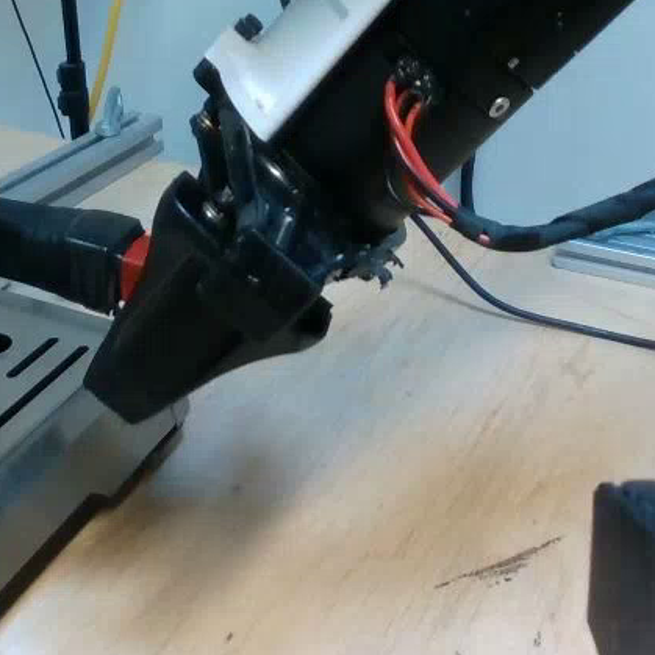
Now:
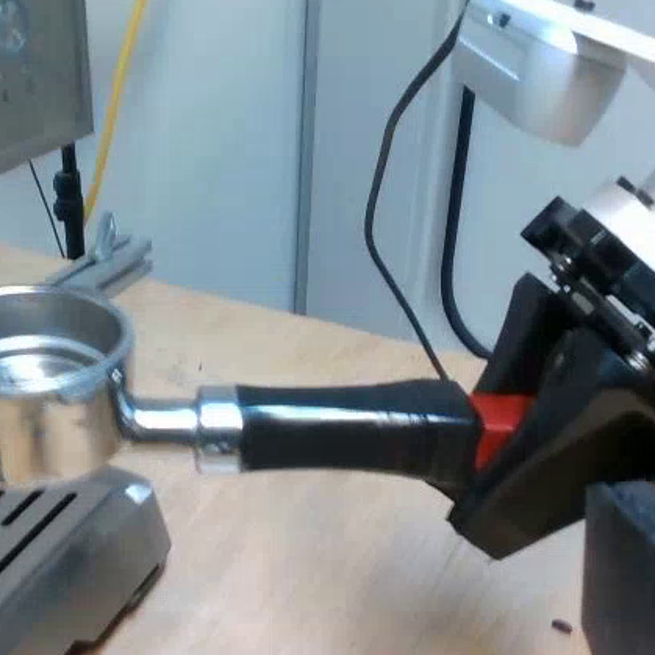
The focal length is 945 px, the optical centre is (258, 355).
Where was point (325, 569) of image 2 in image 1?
[353, 436]
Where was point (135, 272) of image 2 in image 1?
[145, 152]
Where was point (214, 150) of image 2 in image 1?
hidden
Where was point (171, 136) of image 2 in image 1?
[179, 31]
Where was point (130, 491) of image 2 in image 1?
hidden
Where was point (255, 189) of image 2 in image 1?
hidden
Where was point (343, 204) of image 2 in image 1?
hidden
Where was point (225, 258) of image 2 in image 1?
hidden
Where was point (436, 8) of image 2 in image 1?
out of view
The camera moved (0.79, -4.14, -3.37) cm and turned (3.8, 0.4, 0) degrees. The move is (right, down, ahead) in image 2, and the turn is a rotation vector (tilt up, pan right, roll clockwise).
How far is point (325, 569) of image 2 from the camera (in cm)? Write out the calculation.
In image 1: (353, 436)
Lens distortion: small
With the camera's turn undone = (353, 436) rotated by (-3.8, -0.4, 0) degrees = (347, 500)
Shift in y = 500 - 569 = -69 px
Pixels from centre = 500 - 355 = 145 px
Depth = (focal length * move down - pixels from centre * move ahead) / shift = (945 * (-4.14) - 145 * (-3.37)) / (-69) = (-3912.3 - (-488.65)) / (-69) = -3423.65 / (-69) = 49.6 cm
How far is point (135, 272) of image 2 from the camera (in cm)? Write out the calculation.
In image 1: (145, 152)
Lens distortion: small
With the camera's turn undone = (145, 152) rotated by (-3.8, -0.4, 0) degrees = (140, 217)
Shift in y = 217 - 272 = -55 px
Pixels from centre = 217 - 355 = -138 px
Depth = (focal length * move down - pixels from centre * move ahead) / shift = (945 * (-4.14) - (-138) * (-3.37)) / (-55) = (-3912.3 - 465.06) / (-55) = -4377.36 / (-55) = 79.6 cm
